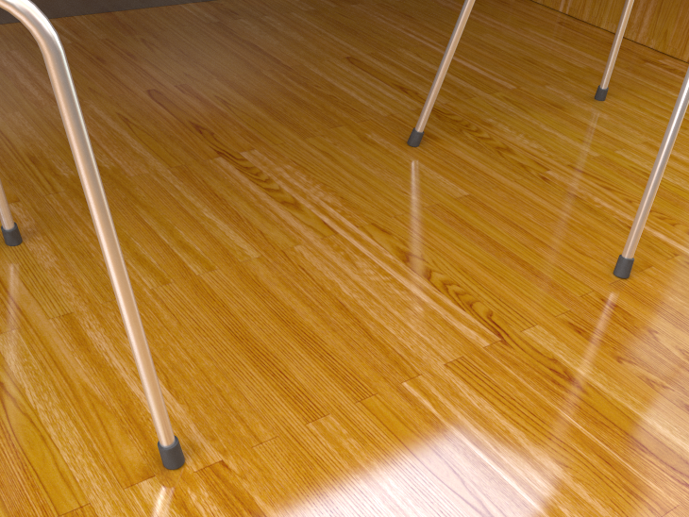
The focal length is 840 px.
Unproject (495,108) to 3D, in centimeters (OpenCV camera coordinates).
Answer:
(23, -23, 133)

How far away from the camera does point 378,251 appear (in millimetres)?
942

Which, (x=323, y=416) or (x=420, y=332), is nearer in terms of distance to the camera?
(x=323, y=416)

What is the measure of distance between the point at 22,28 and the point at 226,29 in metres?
0.35

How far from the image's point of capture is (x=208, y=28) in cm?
150

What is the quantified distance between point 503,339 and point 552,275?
0.48 ft

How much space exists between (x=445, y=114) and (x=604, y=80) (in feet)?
0.95

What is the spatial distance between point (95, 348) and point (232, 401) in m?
0.14

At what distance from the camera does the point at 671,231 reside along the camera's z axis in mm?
1058

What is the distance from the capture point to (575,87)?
1447 millimetres

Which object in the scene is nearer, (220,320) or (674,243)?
(220,320)

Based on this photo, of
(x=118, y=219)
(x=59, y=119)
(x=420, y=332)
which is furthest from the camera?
(x=59, y=119)

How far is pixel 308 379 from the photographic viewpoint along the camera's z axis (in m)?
0.75

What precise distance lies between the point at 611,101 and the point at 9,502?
115 cm

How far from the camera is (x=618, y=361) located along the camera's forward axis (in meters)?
0.82

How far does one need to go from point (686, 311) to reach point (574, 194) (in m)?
0.25

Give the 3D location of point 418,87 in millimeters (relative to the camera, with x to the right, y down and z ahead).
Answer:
(119, -276, 1371)

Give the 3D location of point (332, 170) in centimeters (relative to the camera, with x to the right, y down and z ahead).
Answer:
(-2, -11, 109)

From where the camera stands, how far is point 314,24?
158 cm

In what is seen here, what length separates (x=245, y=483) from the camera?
25.2 inches

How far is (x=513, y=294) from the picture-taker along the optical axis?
0.90 metres

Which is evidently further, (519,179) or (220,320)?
(519,179)

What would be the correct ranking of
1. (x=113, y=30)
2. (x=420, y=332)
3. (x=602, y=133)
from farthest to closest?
1. (x=113, y=30)
2. (x=602, y=133)
3. (x=420, y=332)
